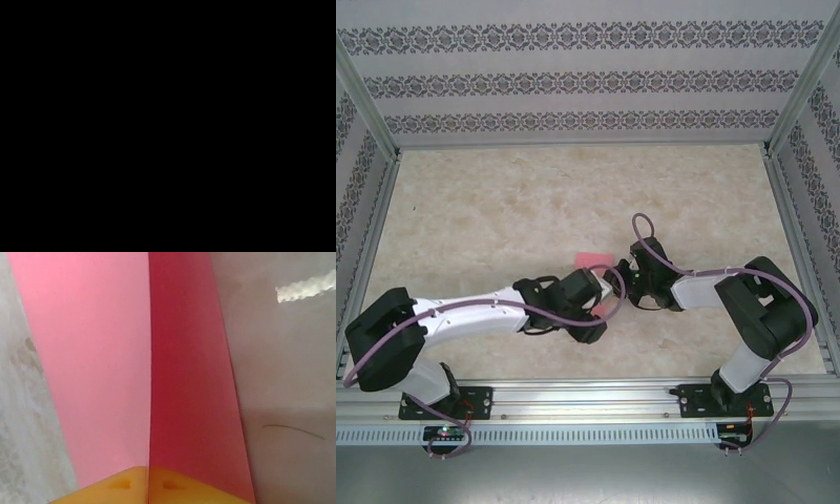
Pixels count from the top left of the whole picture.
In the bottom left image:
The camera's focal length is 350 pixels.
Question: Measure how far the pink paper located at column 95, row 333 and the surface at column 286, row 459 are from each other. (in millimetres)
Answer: roughly 71 millimetres

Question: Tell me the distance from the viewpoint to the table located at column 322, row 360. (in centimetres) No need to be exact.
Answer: roughly 7 centimetres

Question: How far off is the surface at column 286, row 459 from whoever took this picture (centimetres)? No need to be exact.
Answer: roughly 8 centimetres

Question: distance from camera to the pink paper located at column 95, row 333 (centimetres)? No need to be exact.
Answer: roughly 12 centimetres

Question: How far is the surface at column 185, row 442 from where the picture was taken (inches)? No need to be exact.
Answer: roughly 4 inches

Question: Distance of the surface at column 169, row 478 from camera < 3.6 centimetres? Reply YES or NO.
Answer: NO

